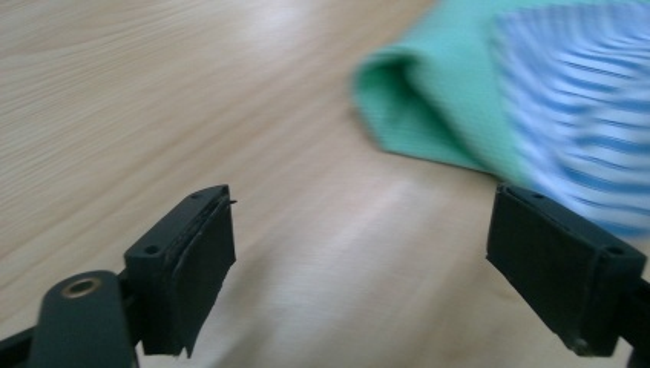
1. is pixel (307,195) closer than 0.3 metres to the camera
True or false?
true
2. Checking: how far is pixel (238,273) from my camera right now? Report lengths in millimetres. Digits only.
120
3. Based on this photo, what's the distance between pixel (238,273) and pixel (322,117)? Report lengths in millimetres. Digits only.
77
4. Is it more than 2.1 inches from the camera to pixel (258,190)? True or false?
true
